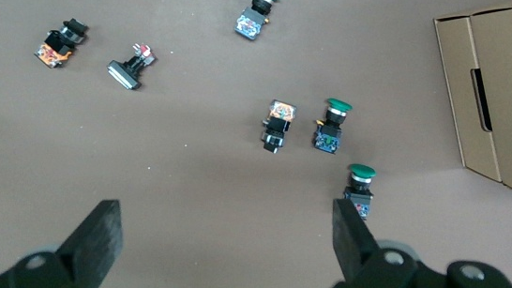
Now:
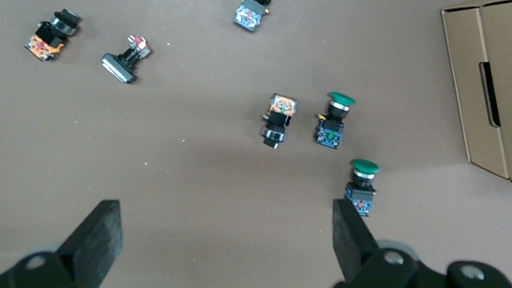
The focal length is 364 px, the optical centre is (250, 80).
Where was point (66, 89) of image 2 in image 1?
[72, 95]
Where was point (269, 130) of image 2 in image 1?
[269, 135]
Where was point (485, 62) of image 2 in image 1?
[476, 69]
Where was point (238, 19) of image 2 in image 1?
[239, 28]
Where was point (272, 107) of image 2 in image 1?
[272, 113]
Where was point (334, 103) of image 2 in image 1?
[331, 109]
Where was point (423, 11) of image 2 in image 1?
[417, 21]
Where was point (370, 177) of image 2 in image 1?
[368, 181]
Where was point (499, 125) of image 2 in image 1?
[491, 129]
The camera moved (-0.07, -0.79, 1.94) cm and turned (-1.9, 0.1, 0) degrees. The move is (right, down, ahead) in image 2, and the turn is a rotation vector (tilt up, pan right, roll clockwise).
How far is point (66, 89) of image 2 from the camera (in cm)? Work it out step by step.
In image 1: (72, 95)
Lens distortion: small
Corrected for the turn = (72, 95) rotated by (1.9, -0.1, 0) degrees = (71, 83)
Shift in y = 83 - 89 = -6 px, too small to triangulate
Depth ≈ 53.3 cm
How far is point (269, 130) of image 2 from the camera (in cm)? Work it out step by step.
In image 1: (269, 135)
Lens distortion: small
Corrected for the turn = (269, 135) rotated by (1.9, -0.1, 0) degrees = (268, 123)
Shift in y = 123 - 130 = -7 px, too small to triangulate
Depth ≈ 52.4 cm
